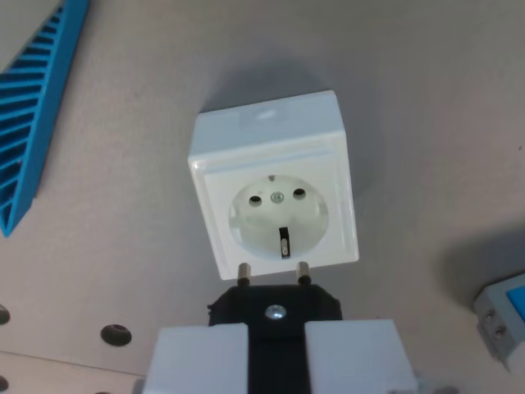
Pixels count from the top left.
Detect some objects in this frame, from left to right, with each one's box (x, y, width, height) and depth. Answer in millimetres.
- blue plastic grate: [0, 0, 89, 236]; 193 mm
- white power socket: [188, 91, 170, 189]; 190 mm

